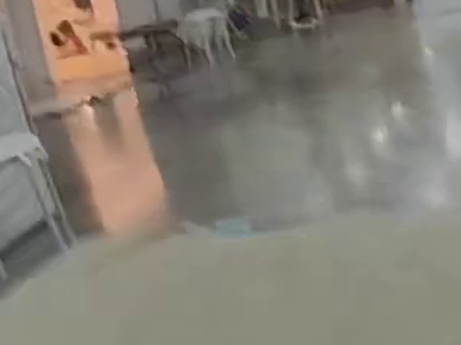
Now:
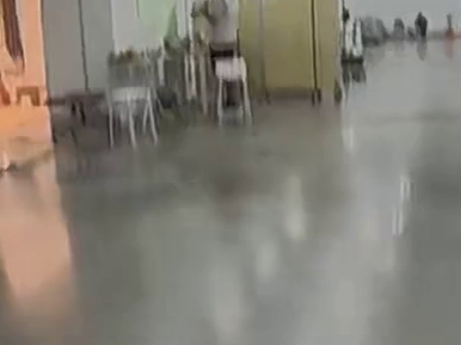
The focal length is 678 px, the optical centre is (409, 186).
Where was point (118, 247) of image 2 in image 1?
[203, 148]
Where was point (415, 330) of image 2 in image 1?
out of view
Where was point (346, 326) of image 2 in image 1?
[435, 177]
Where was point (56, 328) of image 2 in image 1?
[151, 217]
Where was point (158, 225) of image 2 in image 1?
[239, 124]
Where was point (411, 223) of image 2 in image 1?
out of view
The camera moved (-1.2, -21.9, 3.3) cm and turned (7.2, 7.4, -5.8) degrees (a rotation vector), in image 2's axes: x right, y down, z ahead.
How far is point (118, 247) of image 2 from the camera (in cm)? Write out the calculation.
Same point in image 1: (203, 148)
Lens distortion: too large to triangulate
Depth ≈ 310.2 cm
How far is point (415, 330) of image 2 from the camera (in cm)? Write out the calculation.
Same point in image 1: out of view, so can't triangulate
Depth ≈ 220.3 cm
